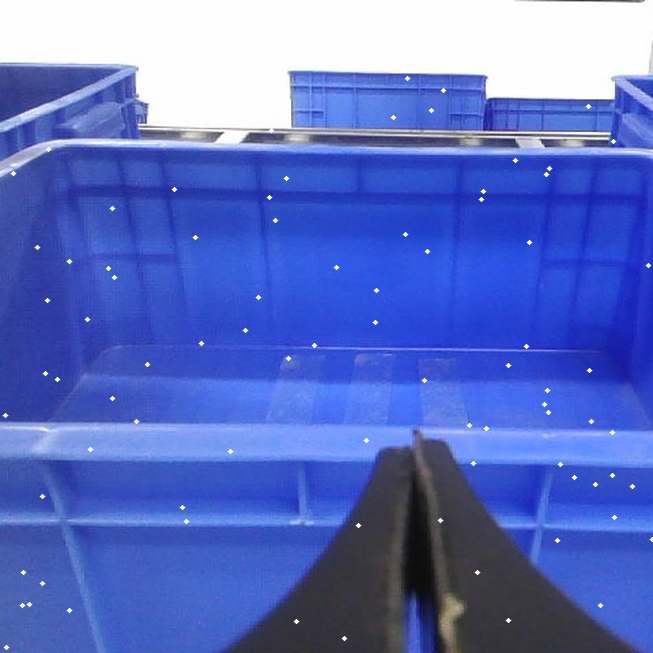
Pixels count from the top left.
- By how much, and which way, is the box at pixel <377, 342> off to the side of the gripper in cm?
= left by 2.5
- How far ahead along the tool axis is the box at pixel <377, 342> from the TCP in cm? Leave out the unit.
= 38.1
